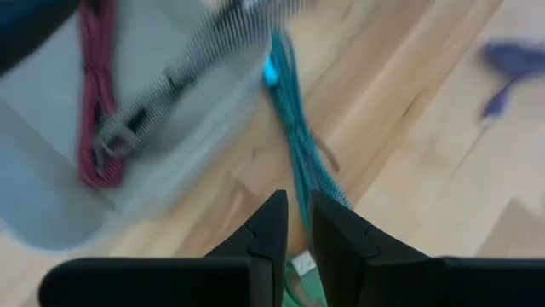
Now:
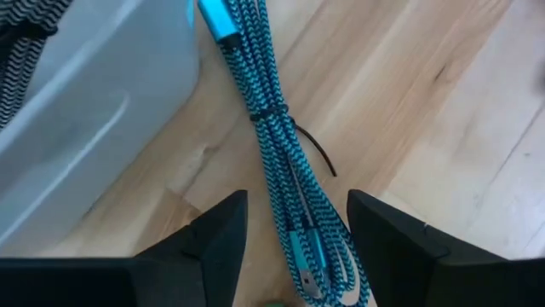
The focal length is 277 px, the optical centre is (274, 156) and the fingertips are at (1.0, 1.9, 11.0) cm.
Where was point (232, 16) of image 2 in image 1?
[277, 73]
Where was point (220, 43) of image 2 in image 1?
[269, 86]
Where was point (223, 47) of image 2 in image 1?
[271, 90]
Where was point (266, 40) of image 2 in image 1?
[296, 87]
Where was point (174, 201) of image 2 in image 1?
[233, 181]
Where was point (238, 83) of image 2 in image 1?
[278, 109]
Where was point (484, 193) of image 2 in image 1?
[441, 190]
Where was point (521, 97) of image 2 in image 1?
[466, 127]
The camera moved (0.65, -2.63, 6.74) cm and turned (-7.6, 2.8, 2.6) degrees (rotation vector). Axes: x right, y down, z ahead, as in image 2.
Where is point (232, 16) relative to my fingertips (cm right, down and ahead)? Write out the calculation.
Same point in image 1: (277, 73)
Lens distortion: small
Corrected for the turn = (277, 73) rotated by (7.6, -2.8, -2.6) degrees = (258, 31)
Disparity in x = 258 - 232 = 26 px
Pixels from centre = 258 - 274 = -16 px
Depth = (focal length * move right - pixels from centre * move ahead) / disparity = (277 * 0.65 - (-16) * 6.74) / 26 = (180.05 - (-107.84)) / 26 = 287.89 / 26 = 11.1 cm
Right of the camera = (x - centre x) * depth / focal length = (232 - 274) * 11.1 / 277 = -1.7 cm
Down from the camera = (y - centre y) * depth / focal length = (16 - 156) * 11.1 / 277 = -5.6 cm
From the fingertips = (right, down, depth) - fingertips = (-1.7, -5.6, 11.1) - (1.0, 1.9, 11.0) = (-2.7, -7.5, 0.1) cm
Would the fingertips close on that exact spot? no
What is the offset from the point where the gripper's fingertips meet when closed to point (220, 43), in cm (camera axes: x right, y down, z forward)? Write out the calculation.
Same point in image 1: (269, 86)
Lens distortion: small
Corrected for the turn = (269, 86) rotated by (7.6, -2.8, -2.6) degrees = (251, 46)
Disparity in x = 251 - 220 = 31 px
Pixels from centre = 251 - 274 = -23 px
Depth = (focal length * move right - pixels from centre * move ahead) / disparity = (277 * 0.65 - (-23) * 6.74) / 31 = (180.05 - (-155.02)) / 31 = 335.07 / 31 = 10.8 cm
Right of the camera = (x - centre x) * depth / focal length = (220 - 274) * 10.8 / 277 = -2.1 cm
Down from the camera = (y - centre y) * depth / focal length = (43 - 156) * 10.8 / 277 = -4.4 cm
From the fingertips = (right, down, depth) - fingertips = (-2.1, -4.4, 10.8) - (1.0, 1.9, 11.0) = (-3.1, -6.3, -0.2) cm
Would the fingertips close on that exact spot? no
